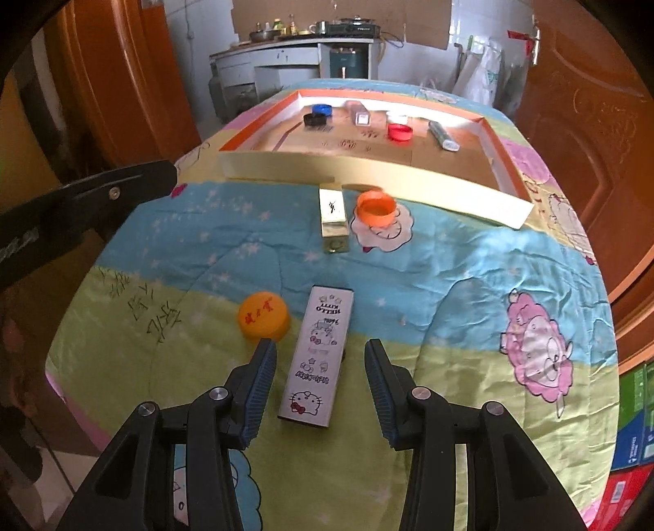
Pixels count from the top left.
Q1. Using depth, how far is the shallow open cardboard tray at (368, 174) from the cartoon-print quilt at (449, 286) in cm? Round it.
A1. ~11 centimeters

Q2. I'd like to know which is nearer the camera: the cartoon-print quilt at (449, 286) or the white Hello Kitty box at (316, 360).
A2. the white Hello Kitty box

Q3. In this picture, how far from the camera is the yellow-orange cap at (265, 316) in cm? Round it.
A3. ~14 centimeters

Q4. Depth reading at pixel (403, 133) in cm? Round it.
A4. ~24 centimeters

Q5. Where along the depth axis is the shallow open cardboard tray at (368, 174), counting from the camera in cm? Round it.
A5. ~19 centimeters

